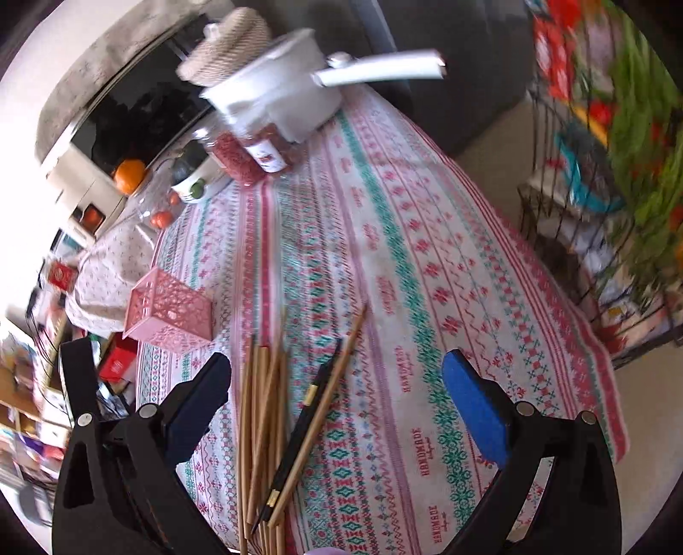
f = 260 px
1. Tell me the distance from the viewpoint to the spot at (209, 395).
85 mm
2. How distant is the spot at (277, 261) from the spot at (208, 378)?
247 mm
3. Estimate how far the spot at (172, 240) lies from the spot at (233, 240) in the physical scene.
215 mm
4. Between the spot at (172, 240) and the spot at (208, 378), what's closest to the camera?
the spot at (208, 378)
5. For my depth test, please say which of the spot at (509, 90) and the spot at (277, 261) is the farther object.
the spot at (509, 90)
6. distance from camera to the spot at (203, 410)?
79 mm
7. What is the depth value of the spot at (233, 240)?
386 mm
